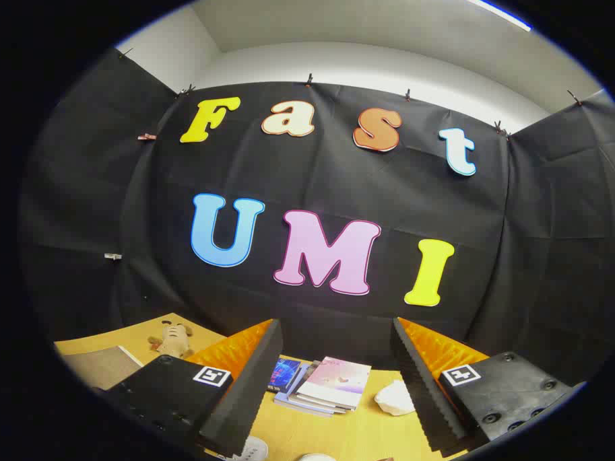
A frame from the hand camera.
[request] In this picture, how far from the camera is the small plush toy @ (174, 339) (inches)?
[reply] about 21.9 in
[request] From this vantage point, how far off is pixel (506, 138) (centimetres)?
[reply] about 74.1 cm
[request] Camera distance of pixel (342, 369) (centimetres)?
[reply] about 53.0 cm
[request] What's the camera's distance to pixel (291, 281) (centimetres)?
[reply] about 81.1 cm
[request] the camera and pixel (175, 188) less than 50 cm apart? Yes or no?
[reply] no
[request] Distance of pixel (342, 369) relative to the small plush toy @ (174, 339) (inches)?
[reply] about 22.1 in
